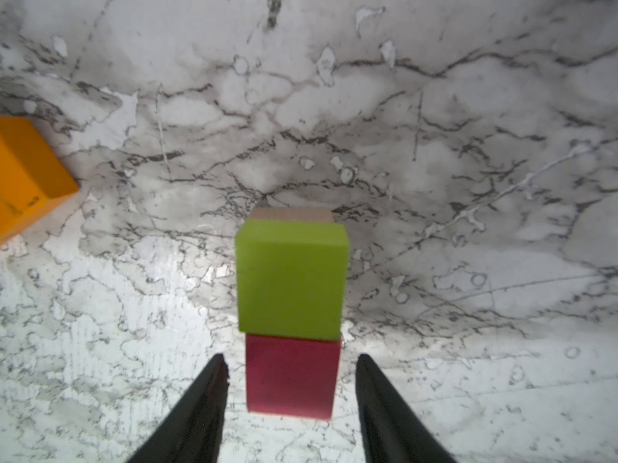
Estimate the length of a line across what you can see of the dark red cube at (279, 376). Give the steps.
Actual size ≈ 2.9 cm
Edge pixels: (246, 374), (336, 381)
Size in pixels = √((336 - 246)² + (381 - 374)²) = 90 px
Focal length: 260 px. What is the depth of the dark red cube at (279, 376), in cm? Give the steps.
Distance from the camera = focal length · actual size / size in pixels = 260 · 2.9 / 90 = 8.4 cm
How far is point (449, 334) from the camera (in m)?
0.108
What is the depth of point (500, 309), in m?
0.103
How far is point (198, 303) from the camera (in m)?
0.112
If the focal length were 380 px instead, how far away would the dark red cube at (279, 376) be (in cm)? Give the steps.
Distance from the camera = focal length · actual size / size in pixels = 380 · 2.9 / 90 = 12.2 cm
